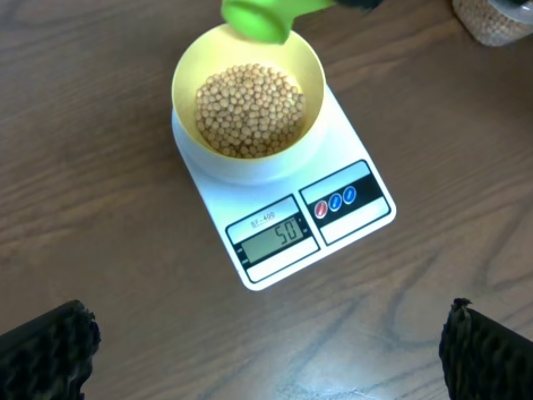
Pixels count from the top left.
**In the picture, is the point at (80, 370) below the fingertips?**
yes

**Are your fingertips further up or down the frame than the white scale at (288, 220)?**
down

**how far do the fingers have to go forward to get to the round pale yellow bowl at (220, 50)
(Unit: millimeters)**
roughly 262 mm

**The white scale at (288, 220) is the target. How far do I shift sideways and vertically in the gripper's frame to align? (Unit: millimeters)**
14 mm right, then 87 mm down

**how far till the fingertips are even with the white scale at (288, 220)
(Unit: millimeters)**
roughly 212 mm

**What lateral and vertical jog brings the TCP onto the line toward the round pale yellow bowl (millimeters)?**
44 mm left, then 48 mm up

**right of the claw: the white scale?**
yes

